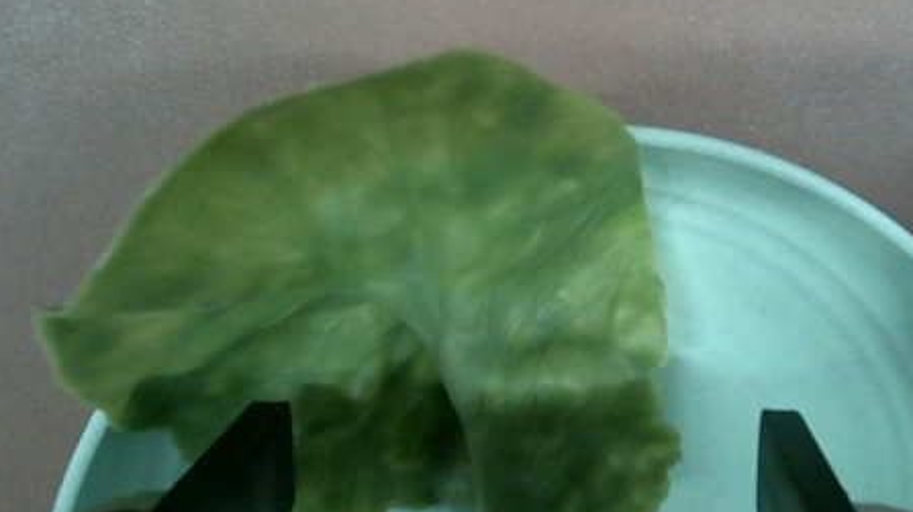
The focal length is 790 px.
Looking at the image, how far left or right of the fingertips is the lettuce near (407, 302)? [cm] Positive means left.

+2.1

